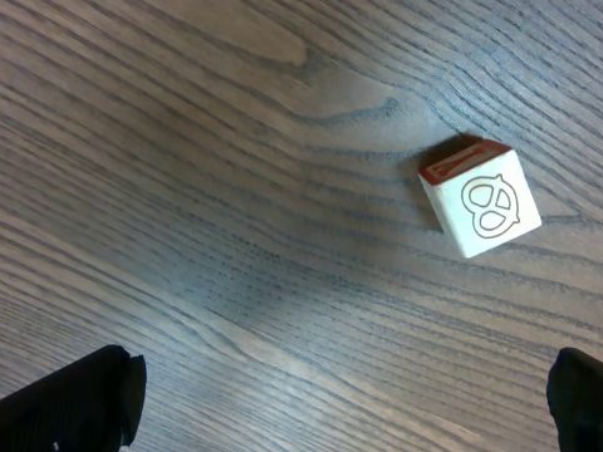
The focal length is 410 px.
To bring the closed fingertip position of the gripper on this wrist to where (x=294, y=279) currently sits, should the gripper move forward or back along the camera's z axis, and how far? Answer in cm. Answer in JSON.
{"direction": "forward", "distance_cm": 8.9}

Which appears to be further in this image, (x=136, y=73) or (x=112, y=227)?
(x=112, y=227)

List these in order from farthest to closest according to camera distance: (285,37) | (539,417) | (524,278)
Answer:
(539,417) → (524,278) → (285,37)

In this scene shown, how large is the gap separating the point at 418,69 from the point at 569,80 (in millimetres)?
59

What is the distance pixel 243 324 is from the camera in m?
0.193

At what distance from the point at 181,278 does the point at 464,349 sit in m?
0.136

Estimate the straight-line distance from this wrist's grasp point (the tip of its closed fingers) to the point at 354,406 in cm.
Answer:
12.4

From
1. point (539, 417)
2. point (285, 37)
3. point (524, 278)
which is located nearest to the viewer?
point (285, 37)

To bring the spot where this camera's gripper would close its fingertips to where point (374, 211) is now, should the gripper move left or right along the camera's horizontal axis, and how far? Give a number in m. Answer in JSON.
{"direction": "right", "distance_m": 0.025}

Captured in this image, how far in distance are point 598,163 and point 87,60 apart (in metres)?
0.208

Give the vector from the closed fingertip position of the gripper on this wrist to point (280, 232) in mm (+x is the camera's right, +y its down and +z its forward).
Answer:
(-15, -31, 83)

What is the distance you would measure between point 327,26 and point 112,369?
0.432 feet

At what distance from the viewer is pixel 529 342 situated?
18.5 cm

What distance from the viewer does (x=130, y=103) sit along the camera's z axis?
0.545ft

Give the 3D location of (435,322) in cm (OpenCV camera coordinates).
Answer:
(6.2, 4.5, 18.5)

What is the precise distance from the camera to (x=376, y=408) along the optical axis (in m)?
0.203

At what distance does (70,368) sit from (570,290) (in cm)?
19.1

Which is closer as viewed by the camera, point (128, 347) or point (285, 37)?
point (285, 37)

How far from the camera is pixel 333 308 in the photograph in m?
0.187

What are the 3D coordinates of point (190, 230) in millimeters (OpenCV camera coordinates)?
(-48, 2, 181)

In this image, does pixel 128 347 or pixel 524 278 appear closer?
pixel 524 278

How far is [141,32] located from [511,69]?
5.57 inches

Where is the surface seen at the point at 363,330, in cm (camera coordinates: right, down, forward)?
(2.9, 4.9, 18.9)

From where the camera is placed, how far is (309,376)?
19.9cm

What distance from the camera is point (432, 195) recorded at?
14.4cm

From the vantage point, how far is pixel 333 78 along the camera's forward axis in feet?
0.514

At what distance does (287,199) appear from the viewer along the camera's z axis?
0.567 ft
